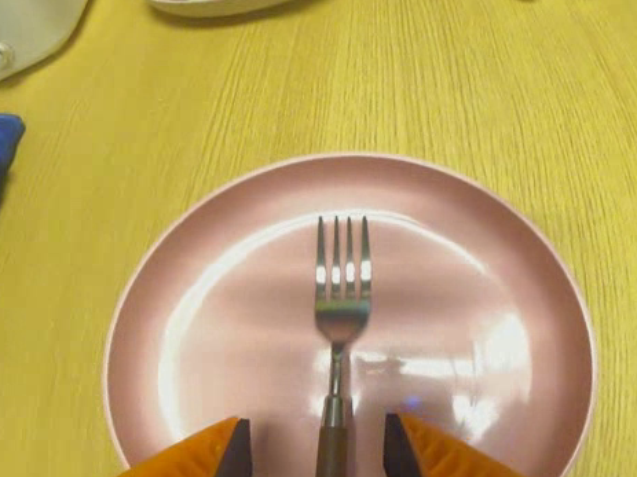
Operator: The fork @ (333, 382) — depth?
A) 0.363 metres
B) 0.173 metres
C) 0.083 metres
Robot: B) 0.173 metres
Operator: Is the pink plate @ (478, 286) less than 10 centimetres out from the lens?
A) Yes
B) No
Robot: B) No
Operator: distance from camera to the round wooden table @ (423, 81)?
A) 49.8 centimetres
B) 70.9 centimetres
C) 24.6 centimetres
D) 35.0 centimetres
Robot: C) 24.6 centimetres
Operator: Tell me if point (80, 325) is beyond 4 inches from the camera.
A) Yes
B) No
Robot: A) Yes
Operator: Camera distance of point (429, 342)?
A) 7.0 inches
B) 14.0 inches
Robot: A) 7.0 inches
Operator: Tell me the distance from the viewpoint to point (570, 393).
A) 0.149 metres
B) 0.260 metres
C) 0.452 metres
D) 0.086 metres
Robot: A) 0.149 metres
